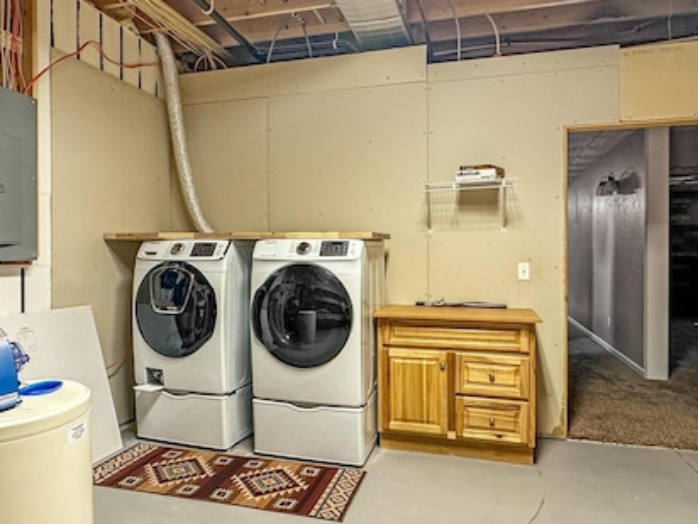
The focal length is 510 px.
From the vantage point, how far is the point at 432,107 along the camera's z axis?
143 inches

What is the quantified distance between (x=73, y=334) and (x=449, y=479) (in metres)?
2.32

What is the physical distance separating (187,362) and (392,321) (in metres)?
1.30

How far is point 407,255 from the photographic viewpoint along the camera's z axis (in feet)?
12.0

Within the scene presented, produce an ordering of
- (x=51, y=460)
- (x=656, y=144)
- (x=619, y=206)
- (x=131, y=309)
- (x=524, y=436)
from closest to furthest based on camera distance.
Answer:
1. (x=51, y=460)
2. (x=524, y=436)
3. (x=131, y=309)
4. (x=656, y=144)
5. (x=619, y=206)

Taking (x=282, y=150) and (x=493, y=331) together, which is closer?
(x=493, y=331)

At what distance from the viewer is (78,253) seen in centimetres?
307

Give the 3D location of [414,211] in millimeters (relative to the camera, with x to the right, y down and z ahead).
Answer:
(462, -364, 3653)

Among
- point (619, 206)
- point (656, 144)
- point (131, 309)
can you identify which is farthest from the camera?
point (619, 206)

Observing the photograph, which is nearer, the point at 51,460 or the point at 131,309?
the point at 51,460

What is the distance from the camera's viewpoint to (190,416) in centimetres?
314

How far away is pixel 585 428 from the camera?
3.59 metres

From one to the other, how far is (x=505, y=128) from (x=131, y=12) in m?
2.70

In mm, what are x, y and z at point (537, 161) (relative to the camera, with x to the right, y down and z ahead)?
(1268, -673, 3464)

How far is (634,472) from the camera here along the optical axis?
290 centimetres

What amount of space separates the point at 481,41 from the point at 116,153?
2870 mm

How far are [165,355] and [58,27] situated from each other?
80.9 inches

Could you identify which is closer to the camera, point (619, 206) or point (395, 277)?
point (395, 277)

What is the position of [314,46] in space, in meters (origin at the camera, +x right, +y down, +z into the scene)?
(-0.29, -1.75, 4.11)

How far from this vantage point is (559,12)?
3.70m

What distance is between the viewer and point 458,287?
11.7 ft

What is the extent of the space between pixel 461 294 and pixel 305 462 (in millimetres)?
1528

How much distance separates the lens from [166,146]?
402cm
